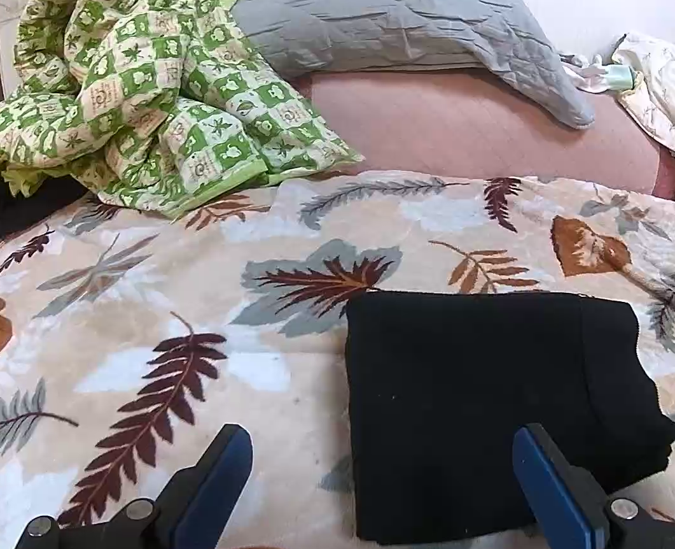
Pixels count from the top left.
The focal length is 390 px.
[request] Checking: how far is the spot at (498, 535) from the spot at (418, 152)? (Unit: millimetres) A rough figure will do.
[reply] 532 mm.
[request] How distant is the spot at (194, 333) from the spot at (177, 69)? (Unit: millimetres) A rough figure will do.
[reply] 343 mm.
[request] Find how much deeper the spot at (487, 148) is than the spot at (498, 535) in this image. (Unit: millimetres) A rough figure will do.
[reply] 403 mm.
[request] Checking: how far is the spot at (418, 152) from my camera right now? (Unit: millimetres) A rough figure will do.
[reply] 578 mm.
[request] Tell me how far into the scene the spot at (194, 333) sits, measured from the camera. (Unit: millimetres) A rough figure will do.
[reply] 295 mm.
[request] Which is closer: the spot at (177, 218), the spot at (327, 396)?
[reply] The spot at (327, 396).
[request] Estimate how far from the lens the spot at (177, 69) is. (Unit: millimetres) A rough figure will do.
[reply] 419 mm.
